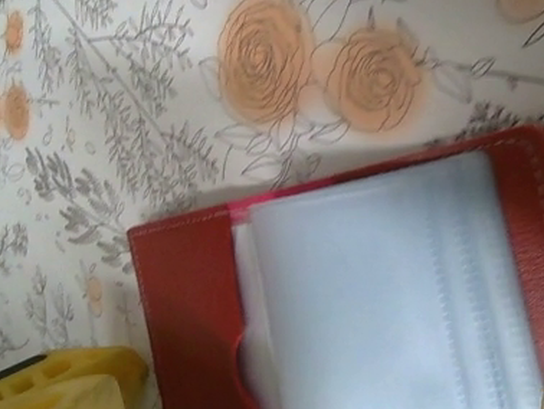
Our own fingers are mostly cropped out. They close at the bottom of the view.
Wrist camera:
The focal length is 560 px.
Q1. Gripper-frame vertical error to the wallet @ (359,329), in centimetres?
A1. 2.2 cm down

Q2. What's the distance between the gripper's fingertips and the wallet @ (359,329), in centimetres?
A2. Roughly 5.0 cm

